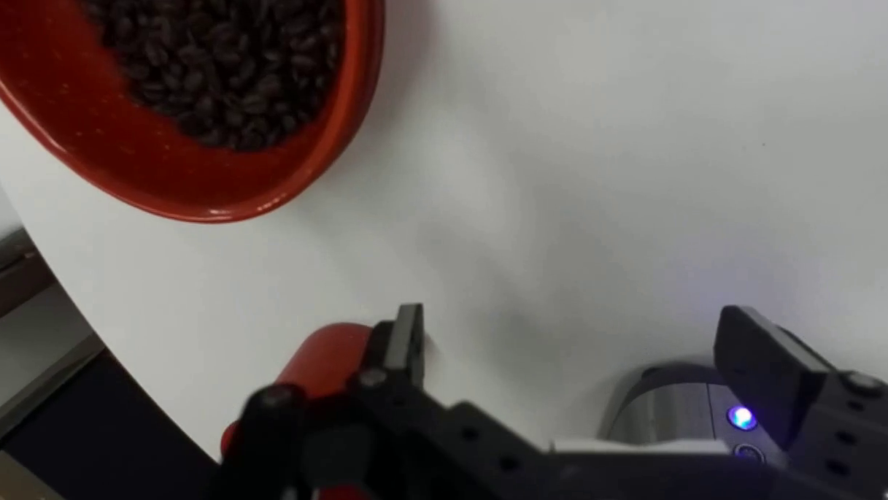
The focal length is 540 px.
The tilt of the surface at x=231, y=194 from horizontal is 76°.
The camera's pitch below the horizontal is 54°.
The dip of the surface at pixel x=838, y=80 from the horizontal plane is 0°.
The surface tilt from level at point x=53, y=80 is 69°.
